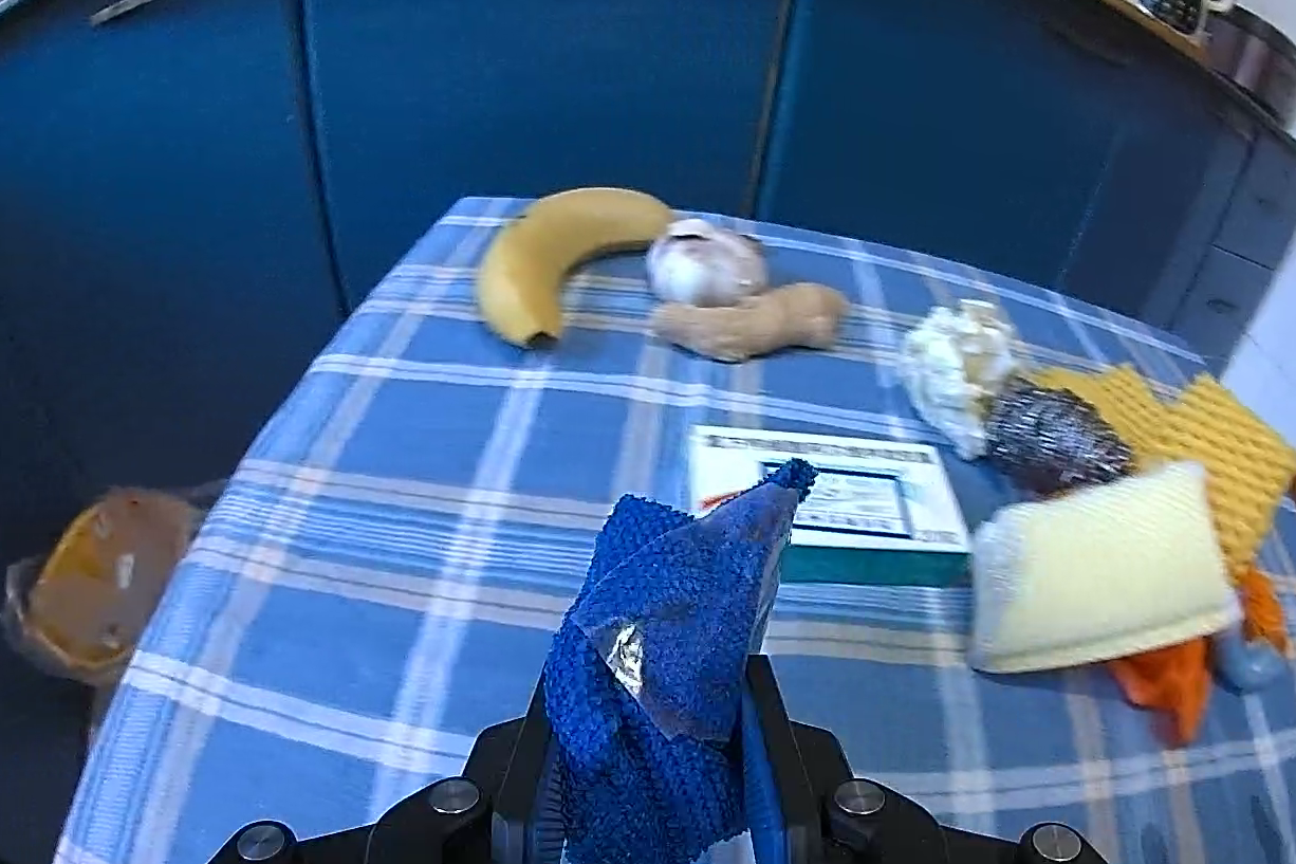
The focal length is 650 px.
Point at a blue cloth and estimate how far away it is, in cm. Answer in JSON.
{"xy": [676, 593], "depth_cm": 10.9}
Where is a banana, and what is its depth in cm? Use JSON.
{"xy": [540, 245], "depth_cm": 27.7}
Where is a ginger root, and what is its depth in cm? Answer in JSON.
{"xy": [787, 316], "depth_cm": 27.4}
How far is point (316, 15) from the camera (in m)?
0.327
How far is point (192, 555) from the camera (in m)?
0.181
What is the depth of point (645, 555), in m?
0.112
